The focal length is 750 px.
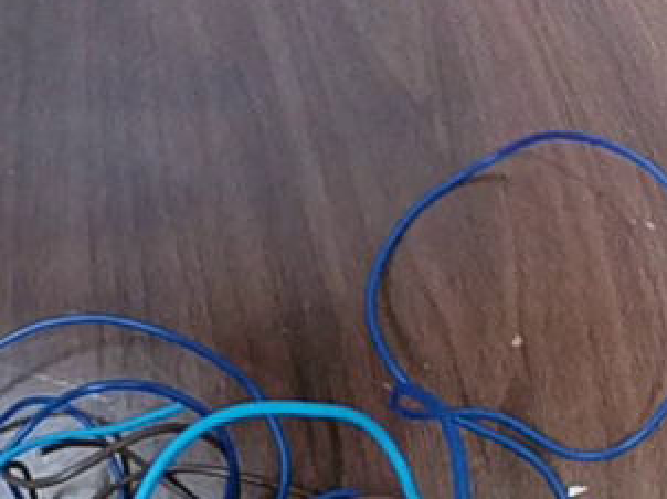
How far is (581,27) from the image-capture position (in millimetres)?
214

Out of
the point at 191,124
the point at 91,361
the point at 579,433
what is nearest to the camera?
the point at 579,433

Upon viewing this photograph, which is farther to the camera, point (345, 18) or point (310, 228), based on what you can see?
point (345, 18)

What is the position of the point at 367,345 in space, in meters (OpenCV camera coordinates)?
(0.008, 0.023, 0.181)

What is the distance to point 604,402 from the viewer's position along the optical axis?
0.555ft

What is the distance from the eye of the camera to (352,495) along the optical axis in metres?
0.165

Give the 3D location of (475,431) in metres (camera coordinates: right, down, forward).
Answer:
(0.034, 0.042, 0.170)

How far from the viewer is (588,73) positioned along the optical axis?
20.7cm

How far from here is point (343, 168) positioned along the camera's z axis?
0.664 feet

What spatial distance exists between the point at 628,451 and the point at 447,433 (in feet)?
0.145

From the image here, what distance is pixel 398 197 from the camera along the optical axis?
0.197 meters

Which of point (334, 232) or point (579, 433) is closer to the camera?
point (579, 433)

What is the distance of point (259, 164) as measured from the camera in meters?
0.206

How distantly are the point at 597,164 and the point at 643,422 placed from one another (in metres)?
0.069

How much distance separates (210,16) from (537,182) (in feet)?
0.374

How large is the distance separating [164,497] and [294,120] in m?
0.108

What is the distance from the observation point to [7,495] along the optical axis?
17.4 centimetres

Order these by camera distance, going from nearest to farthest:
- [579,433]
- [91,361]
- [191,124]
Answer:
[579,433], [91,361], [191,124]

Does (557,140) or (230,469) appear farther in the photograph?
(557,140)

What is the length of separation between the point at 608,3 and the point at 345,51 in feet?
0.278

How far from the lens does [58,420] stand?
0.594 ft

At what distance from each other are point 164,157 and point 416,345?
8.9 cm

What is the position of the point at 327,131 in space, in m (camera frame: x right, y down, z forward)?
(-0.001, -0.033, 0.208)
